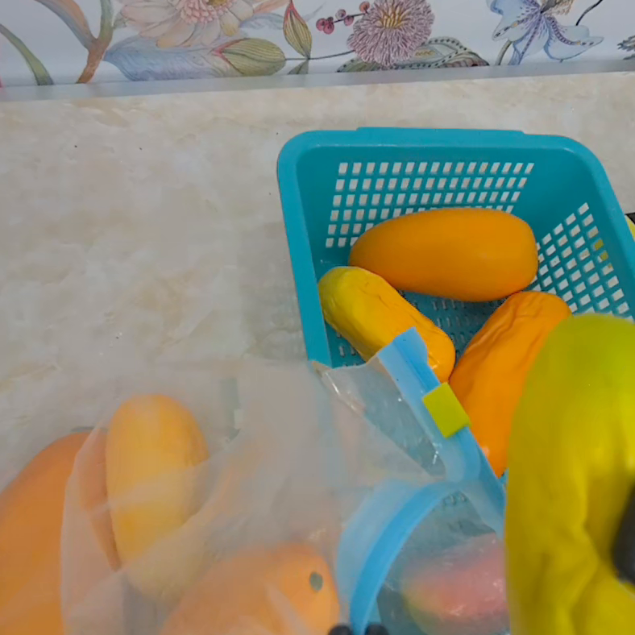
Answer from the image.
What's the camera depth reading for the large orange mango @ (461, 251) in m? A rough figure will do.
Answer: 0.40 m.
